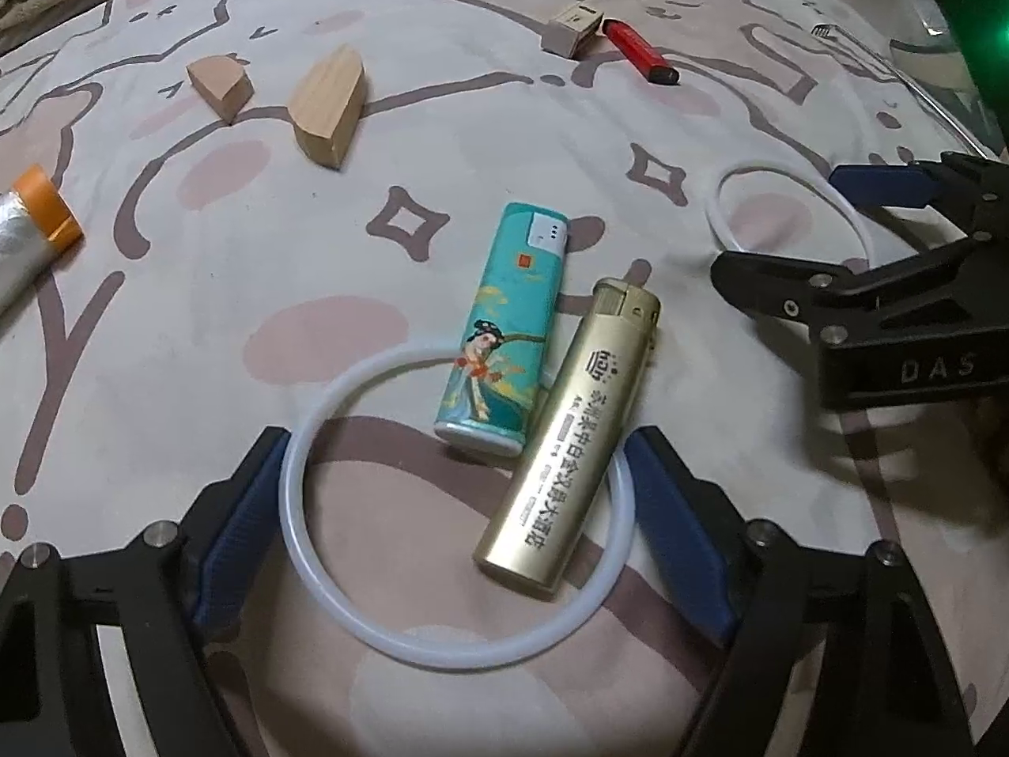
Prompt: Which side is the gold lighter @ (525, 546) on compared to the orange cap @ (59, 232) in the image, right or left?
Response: Right.

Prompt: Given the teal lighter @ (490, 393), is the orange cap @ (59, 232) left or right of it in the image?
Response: Left.

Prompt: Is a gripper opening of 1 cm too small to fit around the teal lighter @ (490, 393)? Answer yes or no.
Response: Yes.

